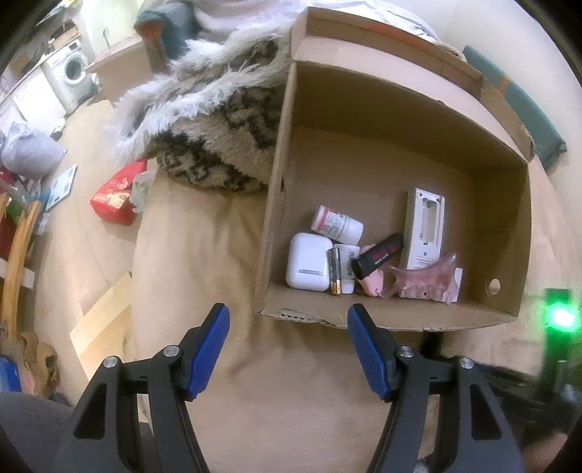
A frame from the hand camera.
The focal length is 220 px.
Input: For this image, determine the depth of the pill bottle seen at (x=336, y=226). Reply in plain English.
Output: The camera is 20.4 centimeters from the pill bottle seen at (x=336, y=226).
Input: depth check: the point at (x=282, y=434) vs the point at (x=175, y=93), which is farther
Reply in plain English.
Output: The point at (x=175, y=93) sits farther back.
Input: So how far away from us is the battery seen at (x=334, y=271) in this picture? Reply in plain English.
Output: Approximately 20.2 centimeters.
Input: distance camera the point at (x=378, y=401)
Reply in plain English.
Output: 17.6 centimeters, roughly.
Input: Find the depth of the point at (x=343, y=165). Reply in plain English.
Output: Its depth is about 22.6 centimeters.
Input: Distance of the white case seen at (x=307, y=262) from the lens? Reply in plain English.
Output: It's roughly 20.3 centimeters from the lens.
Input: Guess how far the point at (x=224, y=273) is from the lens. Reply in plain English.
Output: Somewhere near 21.7 centimeters.
